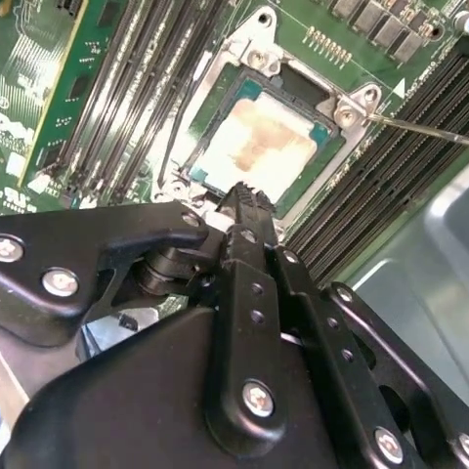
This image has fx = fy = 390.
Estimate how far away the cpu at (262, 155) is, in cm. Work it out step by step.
Physical size ≈ 4.3 cm
Endpoints: (220, 127), (296, 178)
Apparent size = √((296 - 220)² + (178 - 127)²) = 92 px
Depth = focal length · physical size / apparent size = 390 · 4.3 / 92 = 18.2 cm
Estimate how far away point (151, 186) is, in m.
0.196
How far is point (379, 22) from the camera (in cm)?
15.0
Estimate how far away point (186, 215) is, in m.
0.117
